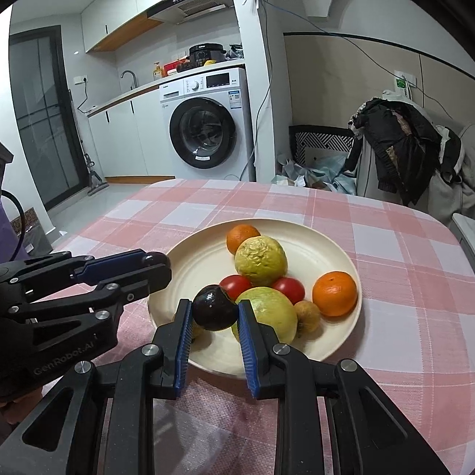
Q: If sunlight bounced off a mirror at the dark plum at (215, 308) and landed on the sink tap at (135, 80), which way in the frame would the reflected light travel, right or left? Format: JSON
A: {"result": "left"}
Q: Would the dark plum at (215, 308) take up less of the picture if it were relocated to the sink tap at (135, 80)'s position? Format: JSON
A: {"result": "yes"}
Q: If the image were rotated 90 degrees clockwise, would the dark plum at (215, 308) be above or below the sink tap at (135, 80)? Format: JSON
A: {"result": "below"}
Q: Suppose a depth sensor's output is colored so far things are bright and near things are dark. Which of the sink tap at (135, 80) or the dark plum at (215, 308) shows up brighter? Format: JSON
A: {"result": "the sink tap"}
